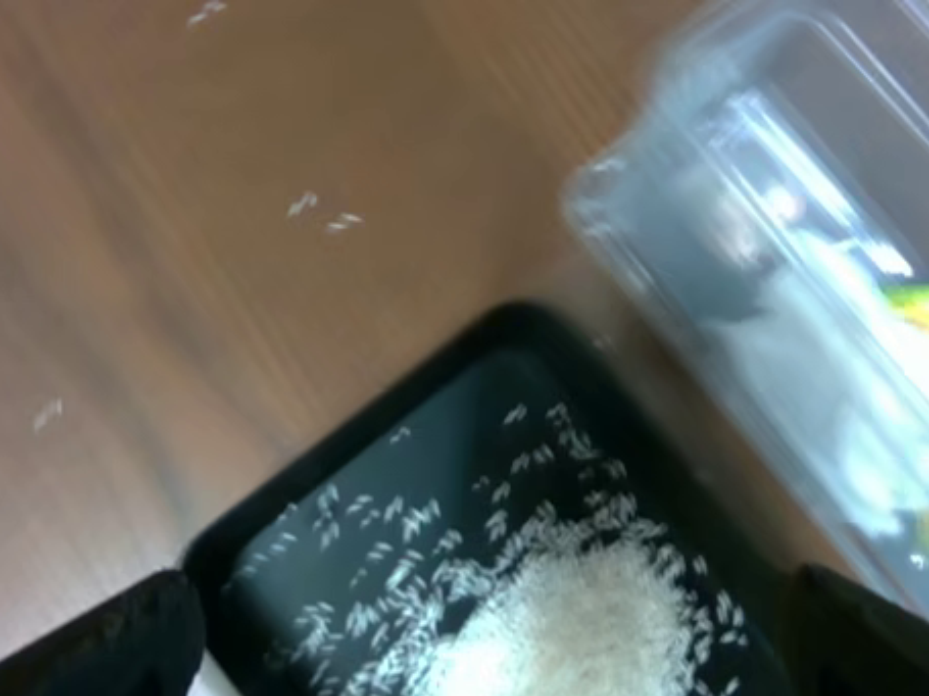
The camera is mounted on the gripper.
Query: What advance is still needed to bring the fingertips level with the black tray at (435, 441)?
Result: 18.3 centimeters
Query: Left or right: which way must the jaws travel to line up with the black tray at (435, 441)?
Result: Left
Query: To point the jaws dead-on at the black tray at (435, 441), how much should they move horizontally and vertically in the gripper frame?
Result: Left 2.2 centimeters, then down 8.9 centimeters
